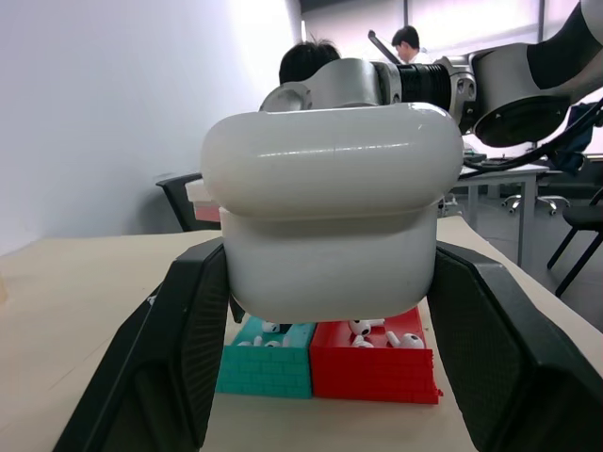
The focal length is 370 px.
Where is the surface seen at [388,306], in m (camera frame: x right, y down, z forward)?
(0.021, 0.019, 0.086)

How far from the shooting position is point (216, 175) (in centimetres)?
7.6

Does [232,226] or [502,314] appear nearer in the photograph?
[502,314]

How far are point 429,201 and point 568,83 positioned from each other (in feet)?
0.87

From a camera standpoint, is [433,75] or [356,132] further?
[433,75]

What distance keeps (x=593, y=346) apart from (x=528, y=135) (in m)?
0.17

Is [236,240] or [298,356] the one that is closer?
[236,240]

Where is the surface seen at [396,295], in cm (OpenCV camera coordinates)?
(2.2, 1.6, 8.5)

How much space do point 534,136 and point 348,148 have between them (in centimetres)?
28.7

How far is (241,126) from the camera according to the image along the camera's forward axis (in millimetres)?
77

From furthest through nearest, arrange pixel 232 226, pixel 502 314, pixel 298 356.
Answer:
1. pixel 298 356
2. pixel 232 226
3. pixel 502 314

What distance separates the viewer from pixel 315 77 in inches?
9.96

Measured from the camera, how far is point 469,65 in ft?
0.93

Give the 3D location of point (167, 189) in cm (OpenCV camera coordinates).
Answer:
(-34.1, -9.4, 95.3)

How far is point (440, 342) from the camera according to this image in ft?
0.28

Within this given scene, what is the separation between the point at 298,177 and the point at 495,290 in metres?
0.04

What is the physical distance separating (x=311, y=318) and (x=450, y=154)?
4.8 centimetres

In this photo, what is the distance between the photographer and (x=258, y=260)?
3.32 inches

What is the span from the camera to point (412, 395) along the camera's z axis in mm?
217

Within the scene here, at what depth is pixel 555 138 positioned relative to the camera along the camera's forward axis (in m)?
0.28

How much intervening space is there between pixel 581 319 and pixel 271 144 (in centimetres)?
33.9

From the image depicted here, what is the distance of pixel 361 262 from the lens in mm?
83

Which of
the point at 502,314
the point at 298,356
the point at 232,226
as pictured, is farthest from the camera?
the point at 298,356
